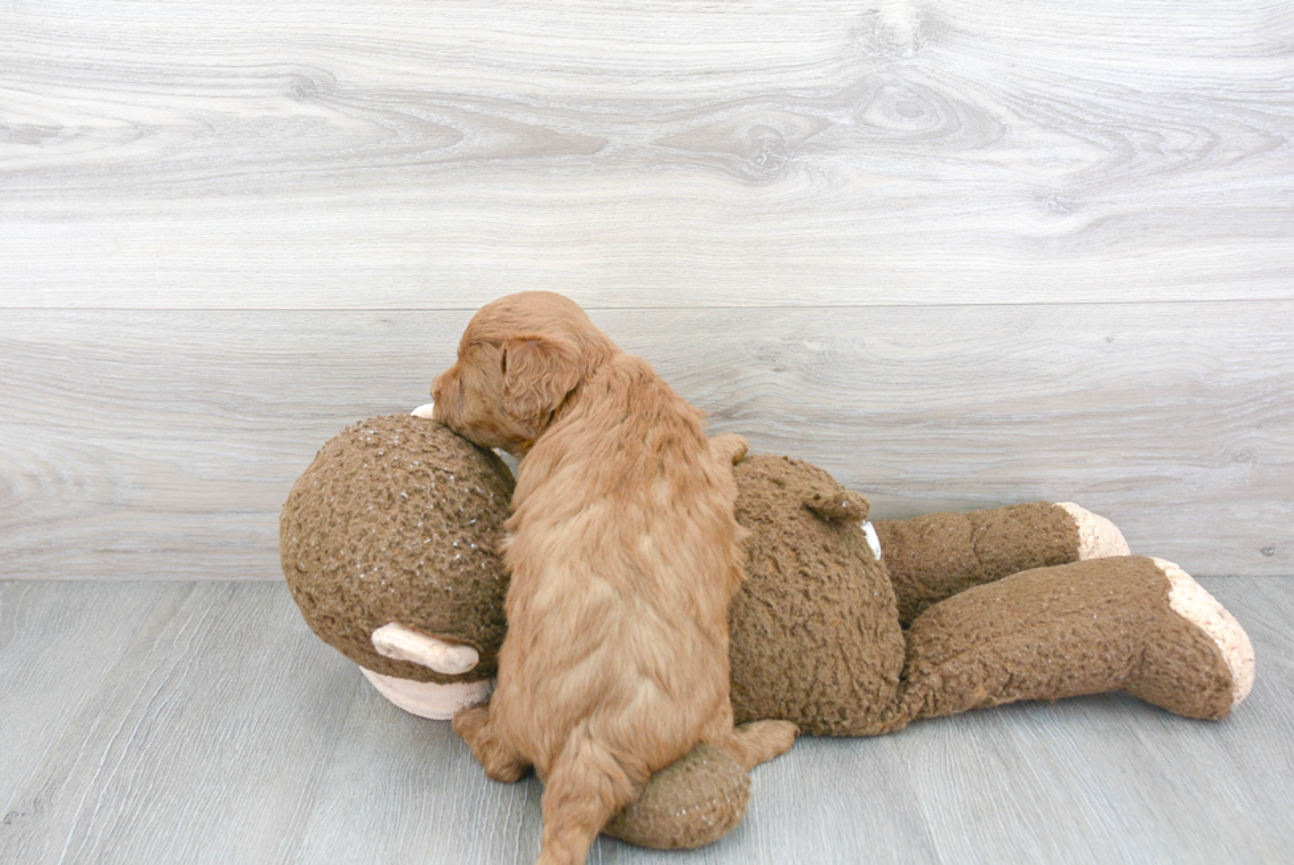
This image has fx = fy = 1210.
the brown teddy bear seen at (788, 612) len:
65.0 centimetres
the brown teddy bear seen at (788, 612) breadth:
24.3 centimetres
